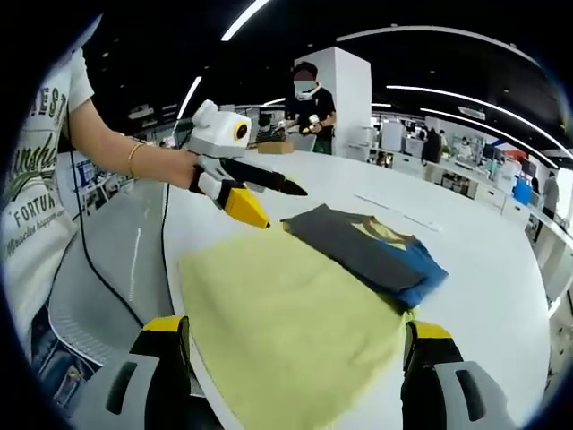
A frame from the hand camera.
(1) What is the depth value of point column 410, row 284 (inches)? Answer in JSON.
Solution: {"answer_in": 9.9}
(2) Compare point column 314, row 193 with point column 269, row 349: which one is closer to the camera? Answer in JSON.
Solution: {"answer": "point column 269, row 349"}
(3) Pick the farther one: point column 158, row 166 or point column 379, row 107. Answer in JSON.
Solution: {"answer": "point column 379, row 107"}
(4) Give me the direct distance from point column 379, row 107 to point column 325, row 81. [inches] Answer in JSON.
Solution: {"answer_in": 152.6}
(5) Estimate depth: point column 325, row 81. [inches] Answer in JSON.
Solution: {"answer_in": 87.5}
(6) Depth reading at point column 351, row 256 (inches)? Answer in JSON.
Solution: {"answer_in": 12.8}
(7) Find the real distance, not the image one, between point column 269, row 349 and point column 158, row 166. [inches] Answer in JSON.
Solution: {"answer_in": 11.6}
